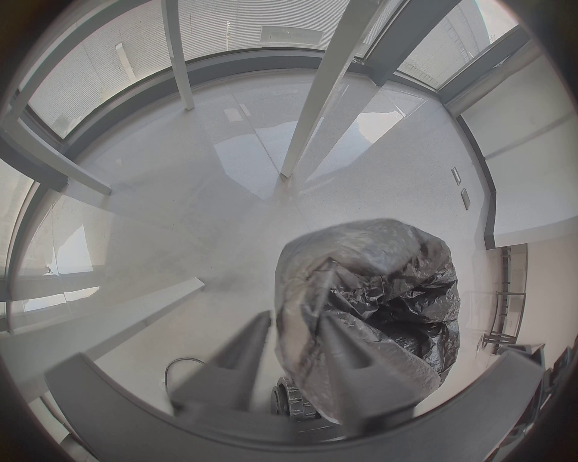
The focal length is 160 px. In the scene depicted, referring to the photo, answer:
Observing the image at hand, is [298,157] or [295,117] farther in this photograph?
[295,117]

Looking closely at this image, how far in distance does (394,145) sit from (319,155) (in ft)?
1.248

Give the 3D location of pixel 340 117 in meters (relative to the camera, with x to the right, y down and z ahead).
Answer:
(0.182, -0.402, 0.453)

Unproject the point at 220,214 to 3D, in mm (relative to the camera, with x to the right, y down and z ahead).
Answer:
(-151, -39, 324)

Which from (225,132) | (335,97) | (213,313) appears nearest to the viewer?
(213,313)

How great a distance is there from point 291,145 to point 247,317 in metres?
0.365

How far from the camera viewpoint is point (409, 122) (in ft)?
1.904

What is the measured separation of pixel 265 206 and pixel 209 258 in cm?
16.8

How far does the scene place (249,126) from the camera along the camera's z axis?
370 mm

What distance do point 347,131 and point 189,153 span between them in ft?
1.593

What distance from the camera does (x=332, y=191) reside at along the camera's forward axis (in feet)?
1.303

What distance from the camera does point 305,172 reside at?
15.22 inches

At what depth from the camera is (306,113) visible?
0.647ft

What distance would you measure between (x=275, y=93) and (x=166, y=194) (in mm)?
453

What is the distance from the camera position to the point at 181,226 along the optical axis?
0.984 ft

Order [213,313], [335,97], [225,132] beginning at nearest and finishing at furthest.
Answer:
[213,313], [225,132], [335,97]

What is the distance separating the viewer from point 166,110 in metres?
0.317

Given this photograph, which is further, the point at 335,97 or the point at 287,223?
the point at 335,97

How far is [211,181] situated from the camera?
12.94 inches

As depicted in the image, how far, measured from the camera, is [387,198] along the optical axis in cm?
44.4

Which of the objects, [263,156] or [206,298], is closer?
[206,298]

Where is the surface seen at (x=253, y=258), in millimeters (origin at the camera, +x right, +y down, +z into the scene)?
(-77, 57, 327)

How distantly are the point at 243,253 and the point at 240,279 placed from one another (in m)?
0.056
